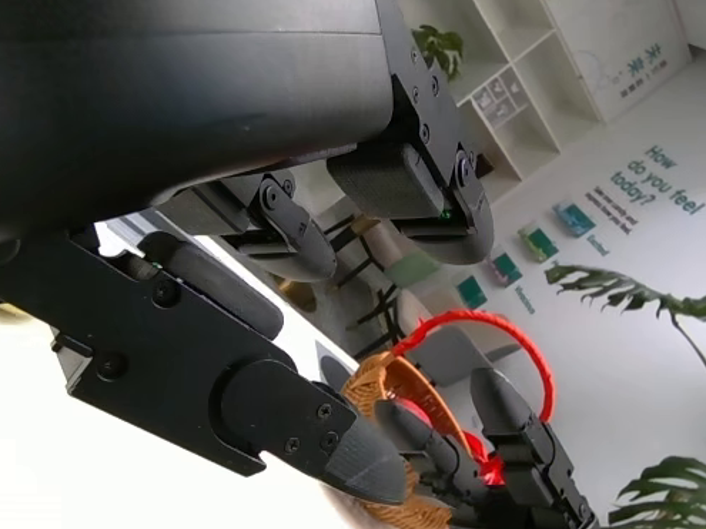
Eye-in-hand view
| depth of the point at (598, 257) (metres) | 3.277 |
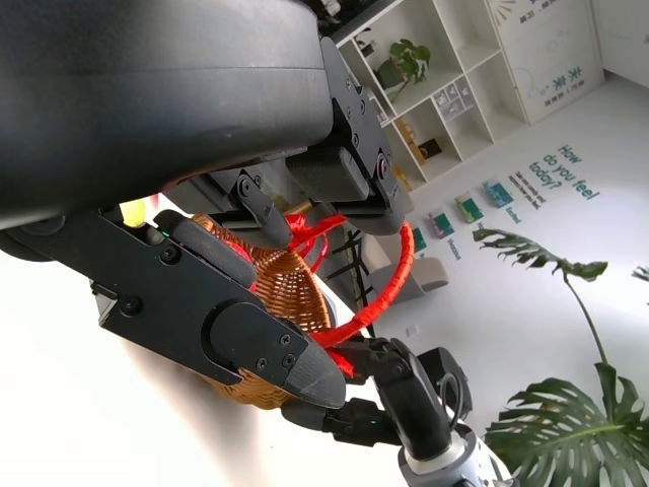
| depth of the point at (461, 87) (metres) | 3.670 |
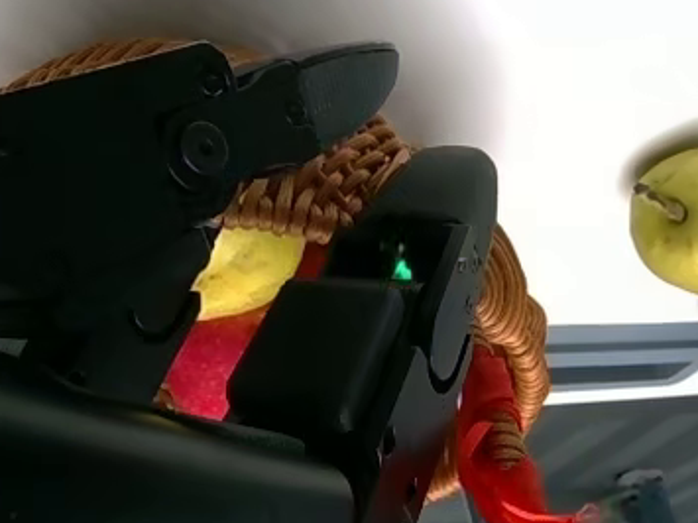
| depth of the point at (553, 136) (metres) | 0.300 |
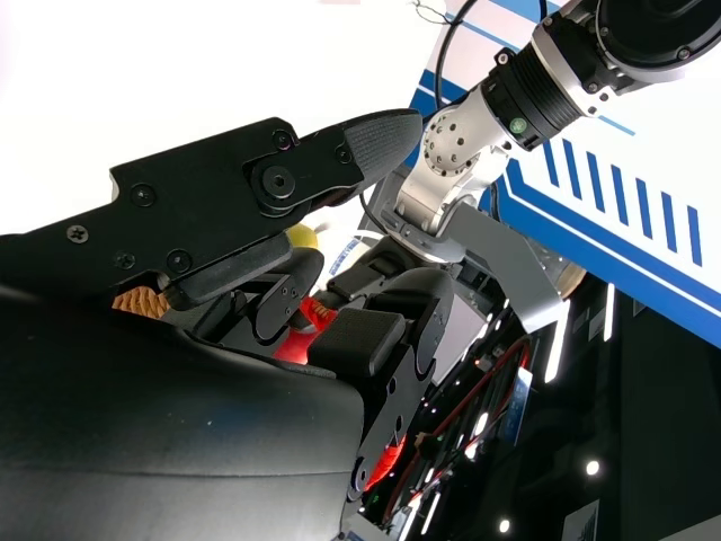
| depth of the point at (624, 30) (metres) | 0.283 |
